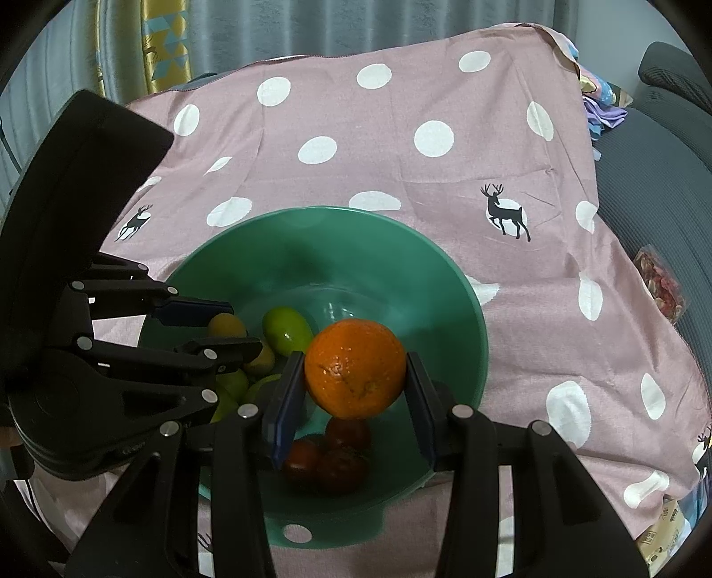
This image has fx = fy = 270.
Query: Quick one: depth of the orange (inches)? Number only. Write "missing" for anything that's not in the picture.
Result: 3.8
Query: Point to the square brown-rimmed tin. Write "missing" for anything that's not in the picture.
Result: missing
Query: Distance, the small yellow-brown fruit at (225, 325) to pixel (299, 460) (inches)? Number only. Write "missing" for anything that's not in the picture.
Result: 3.6
